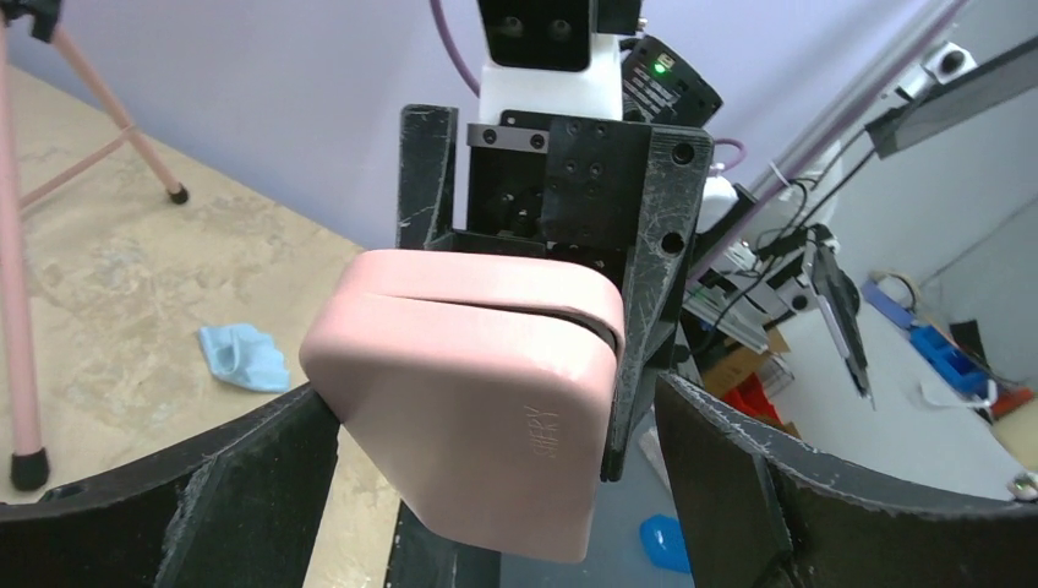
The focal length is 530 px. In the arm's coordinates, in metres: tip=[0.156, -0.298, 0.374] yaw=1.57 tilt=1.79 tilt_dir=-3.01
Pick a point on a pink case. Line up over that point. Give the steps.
Pink case: at (463, 343)
Going straight down, the gripper lands: below the image
Error right in the image ≈ -0.026 m
Error up in the image ≈ -0.031 m (as if seen from straight overhead; perspective puts the point's pixel above the landing spot)
Image right, in the arm's axes = (cos(yaw), sin(yaw)) = (cos(1.57), sin(1.57)) = (0.001, 1.000)
Image up, in the arm's axes = (-sin(yaw), cos(yaw)) = (-1.000, 0.001)
Move = error right × image right + error up × image up = -0.026 × (0.001, 1.000) + (-0.031) × (-1.000, 0.001) = (0.031, -0.026) m
Target = tip + move = (0.156, -0.298) + (0.031, -0.026) = (0.187, -0.324) m
Distance to move = √(0.031² + (-0.026)²) = 0.040 m
Lined up to begin with (within 0.02 m)? 0.040 ≥ 0.02, so no
